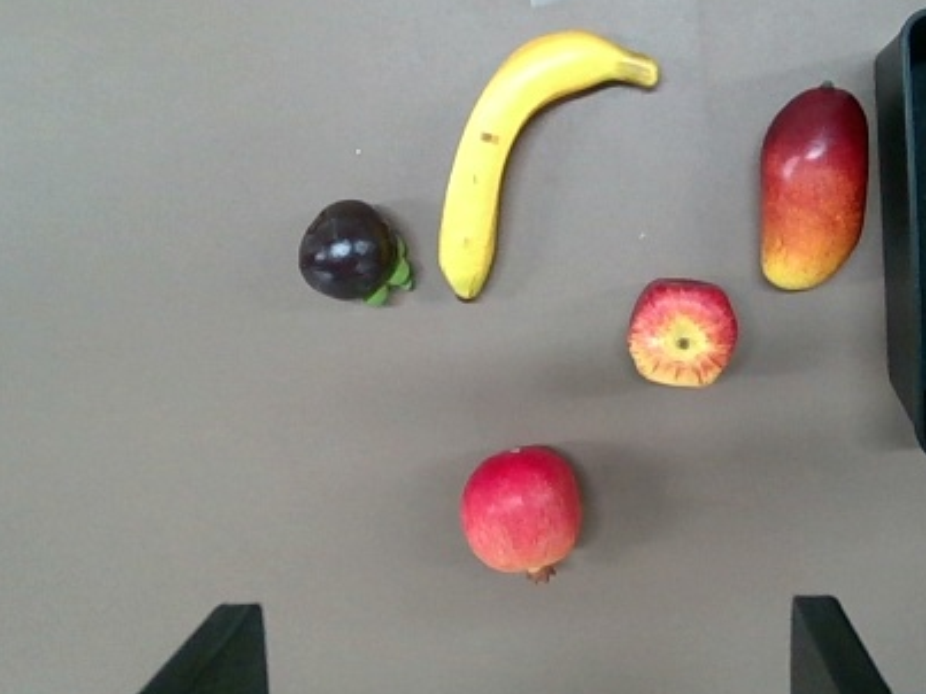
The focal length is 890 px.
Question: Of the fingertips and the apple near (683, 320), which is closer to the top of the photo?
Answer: The apple near (683, 320).

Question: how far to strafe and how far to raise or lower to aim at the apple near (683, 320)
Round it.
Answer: Right: 0.06 metres and up: 0.01 metres.

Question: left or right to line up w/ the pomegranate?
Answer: Left.

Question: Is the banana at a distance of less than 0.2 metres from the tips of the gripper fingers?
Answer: No.

